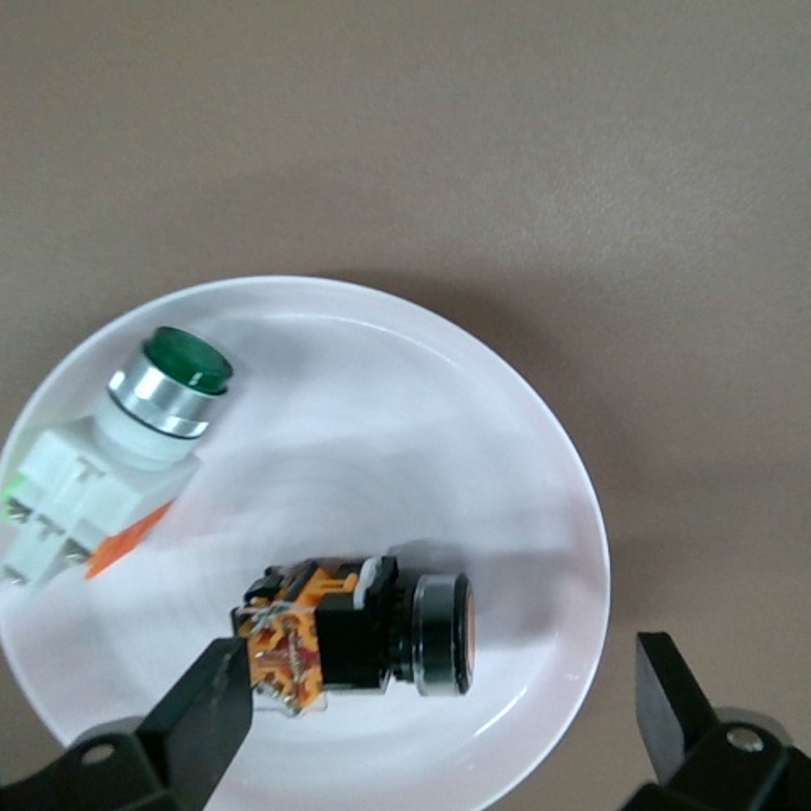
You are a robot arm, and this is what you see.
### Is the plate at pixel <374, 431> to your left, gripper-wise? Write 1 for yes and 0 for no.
1

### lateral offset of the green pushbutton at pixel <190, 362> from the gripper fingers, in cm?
left by 6.8

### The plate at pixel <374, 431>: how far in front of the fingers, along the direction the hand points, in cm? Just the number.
4.3

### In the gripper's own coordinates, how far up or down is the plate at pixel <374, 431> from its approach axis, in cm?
up by 4.8

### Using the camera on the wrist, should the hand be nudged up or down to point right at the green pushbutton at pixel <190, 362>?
up

